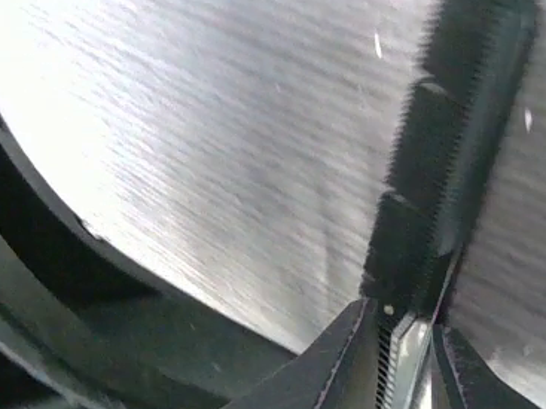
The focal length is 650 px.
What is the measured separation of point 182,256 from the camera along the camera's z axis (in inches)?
8.75

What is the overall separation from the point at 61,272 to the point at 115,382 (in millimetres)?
56

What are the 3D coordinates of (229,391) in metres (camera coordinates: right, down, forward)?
(-0.011, 0.050, 0.172)

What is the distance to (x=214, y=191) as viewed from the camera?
0.632ft

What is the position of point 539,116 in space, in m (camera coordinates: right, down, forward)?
(0.046, -0.016, 0.107)

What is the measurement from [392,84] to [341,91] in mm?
14

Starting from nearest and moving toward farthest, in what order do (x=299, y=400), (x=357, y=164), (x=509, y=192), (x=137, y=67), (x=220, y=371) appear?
(x=299, y=400) < (x=509, y=192) < (x=357, y=164) < (x=220, y=371) < (x=137, y=67)

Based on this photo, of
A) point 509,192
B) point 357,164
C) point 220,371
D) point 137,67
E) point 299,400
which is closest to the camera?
point 299,400

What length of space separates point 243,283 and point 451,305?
7.8 cm

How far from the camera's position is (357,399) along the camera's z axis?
13.1 centimetres

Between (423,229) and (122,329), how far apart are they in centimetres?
7.6

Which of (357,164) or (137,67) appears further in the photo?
(137,67)

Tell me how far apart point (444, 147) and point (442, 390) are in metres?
0.049

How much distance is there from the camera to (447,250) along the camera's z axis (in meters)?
0.132

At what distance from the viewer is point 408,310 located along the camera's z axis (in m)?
0.147

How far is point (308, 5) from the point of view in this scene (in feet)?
0.456

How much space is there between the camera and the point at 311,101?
0.149 m

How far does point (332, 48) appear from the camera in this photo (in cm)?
13.8

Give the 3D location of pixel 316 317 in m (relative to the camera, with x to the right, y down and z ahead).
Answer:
(0.012, 0.032, 0.180)

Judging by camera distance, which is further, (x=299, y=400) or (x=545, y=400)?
(x=545, y=400)

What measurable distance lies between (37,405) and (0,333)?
0.018 meters

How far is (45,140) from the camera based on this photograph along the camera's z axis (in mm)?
264

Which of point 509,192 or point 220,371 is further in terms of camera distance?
point 220,371
